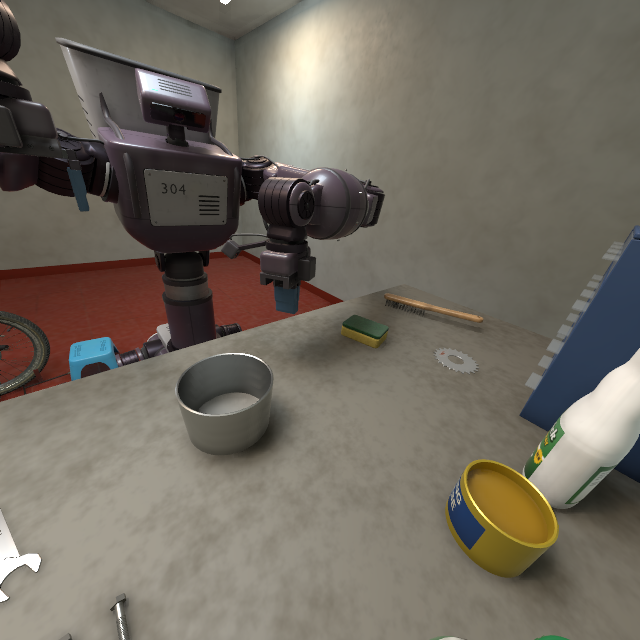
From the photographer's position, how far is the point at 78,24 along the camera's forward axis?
7.761ft

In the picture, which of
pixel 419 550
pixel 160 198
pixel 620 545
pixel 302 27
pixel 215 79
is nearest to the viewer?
pixel 419 550

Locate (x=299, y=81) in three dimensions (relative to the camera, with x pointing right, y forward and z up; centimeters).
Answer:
(-20.0, 255.0, 232.8)

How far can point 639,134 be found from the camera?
117.5cm

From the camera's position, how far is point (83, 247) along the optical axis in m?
3.003

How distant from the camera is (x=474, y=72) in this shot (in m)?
1.549

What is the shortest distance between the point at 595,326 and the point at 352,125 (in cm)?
252.8

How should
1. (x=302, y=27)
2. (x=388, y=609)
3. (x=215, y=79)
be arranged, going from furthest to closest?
1. (x=215, y=79)
2. (x=302, y=27)
3. (x=388, y=609)

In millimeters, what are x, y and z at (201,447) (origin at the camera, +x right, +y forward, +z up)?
(-148, 325, -159)

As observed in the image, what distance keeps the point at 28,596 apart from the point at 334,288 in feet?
9.113

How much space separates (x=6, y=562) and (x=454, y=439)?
49.5 centimetres

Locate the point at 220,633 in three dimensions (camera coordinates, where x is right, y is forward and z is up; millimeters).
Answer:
(-77, 202, -242)

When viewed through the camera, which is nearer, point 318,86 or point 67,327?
point 67,327

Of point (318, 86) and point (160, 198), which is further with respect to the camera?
point (318, 86)

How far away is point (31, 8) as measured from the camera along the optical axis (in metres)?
2.181

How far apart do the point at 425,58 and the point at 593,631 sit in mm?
2527

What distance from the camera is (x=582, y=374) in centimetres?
36.7

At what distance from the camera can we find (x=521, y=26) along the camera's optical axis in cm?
136.3

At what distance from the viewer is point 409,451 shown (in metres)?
0.360

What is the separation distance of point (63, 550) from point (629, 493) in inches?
25.18

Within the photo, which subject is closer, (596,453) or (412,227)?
(596,453)

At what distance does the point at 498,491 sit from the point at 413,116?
232.2cm

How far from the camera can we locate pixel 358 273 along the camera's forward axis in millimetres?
2590
